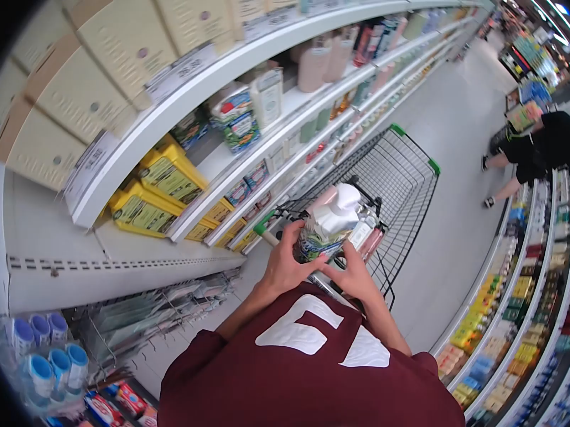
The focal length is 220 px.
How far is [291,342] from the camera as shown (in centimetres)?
25.6

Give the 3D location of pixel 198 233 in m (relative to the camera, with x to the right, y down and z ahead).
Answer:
(-0.298, 0.067, 0.705)

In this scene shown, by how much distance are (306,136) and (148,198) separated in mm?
634

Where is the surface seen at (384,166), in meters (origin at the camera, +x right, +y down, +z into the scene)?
(0.574, -0.276, 1.160)

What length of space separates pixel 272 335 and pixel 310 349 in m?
0.056

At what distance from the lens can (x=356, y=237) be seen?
96.4 centimetres

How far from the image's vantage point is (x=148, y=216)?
0.383 metres

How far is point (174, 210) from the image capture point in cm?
45.8

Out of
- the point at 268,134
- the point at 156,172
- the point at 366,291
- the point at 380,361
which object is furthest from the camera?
the point at 268,134

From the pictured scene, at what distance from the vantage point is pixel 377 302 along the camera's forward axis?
0.376 metres

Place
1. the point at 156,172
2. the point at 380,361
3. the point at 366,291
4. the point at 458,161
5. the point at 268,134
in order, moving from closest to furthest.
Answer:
the point at 380,361 < the point at 156,172 < the point at 366,291 < the point at 268,134 < the point at 458,161

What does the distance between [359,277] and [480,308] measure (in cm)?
182.0

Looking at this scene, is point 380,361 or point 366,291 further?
point 366,291

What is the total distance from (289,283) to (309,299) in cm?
4.8

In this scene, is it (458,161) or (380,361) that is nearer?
(380,361)

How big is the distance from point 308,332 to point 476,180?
2660 mm

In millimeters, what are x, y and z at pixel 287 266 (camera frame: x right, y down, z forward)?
(4, 94, 382)

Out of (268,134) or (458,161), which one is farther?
(458,161)

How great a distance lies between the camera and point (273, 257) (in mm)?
396

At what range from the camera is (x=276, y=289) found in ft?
1.262

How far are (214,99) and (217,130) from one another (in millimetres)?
162

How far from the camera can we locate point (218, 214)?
0.712 m

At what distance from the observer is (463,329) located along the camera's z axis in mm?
1152
